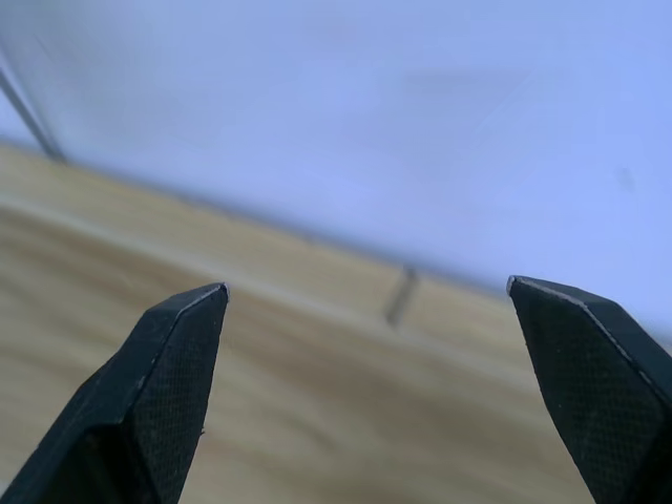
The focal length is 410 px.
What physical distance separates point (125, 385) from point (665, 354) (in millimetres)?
85

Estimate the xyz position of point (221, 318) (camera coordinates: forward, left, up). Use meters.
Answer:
(0.097, 0.028, -0.016)

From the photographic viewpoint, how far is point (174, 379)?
70 millimetres

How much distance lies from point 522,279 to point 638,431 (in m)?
0.046

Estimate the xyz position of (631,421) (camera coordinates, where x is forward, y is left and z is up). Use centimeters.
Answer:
(6.3, -4.6, -2.7)

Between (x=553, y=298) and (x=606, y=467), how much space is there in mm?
31

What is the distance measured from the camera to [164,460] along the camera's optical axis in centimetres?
6.6

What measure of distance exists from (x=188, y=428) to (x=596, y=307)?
7.9 centimetres

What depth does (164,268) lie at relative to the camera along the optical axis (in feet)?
0.861

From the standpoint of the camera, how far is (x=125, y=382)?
0.061m

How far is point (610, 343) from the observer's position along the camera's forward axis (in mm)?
65

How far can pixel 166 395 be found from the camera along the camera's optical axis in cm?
6.7

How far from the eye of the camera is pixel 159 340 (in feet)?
0.220

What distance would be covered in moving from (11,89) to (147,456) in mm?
424

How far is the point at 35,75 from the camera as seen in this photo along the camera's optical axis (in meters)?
0.345

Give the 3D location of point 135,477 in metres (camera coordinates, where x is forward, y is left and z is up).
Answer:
(0.061, 0.030, -0.034)

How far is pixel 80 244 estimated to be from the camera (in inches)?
10.72
